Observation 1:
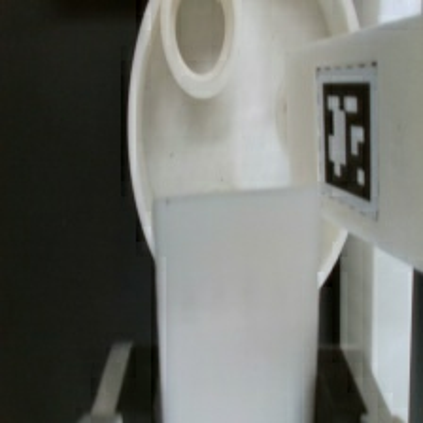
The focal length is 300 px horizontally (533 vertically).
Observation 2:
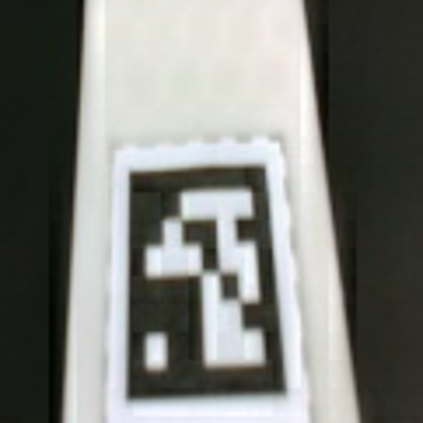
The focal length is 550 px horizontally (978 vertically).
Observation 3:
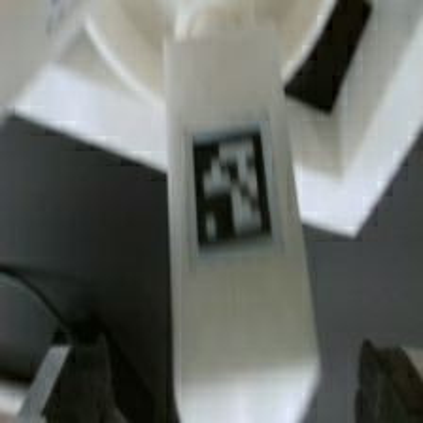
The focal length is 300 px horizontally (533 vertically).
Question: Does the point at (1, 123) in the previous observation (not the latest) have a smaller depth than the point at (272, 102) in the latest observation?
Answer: No.

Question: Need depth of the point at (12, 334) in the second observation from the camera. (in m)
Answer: ~0.118 meters.

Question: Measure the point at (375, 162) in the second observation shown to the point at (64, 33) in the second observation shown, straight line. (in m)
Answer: ~0.082 meters.

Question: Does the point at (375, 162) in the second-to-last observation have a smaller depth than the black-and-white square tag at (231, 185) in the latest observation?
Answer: No.

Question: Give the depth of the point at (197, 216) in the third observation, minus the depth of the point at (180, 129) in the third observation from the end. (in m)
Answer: -0.069 meters.

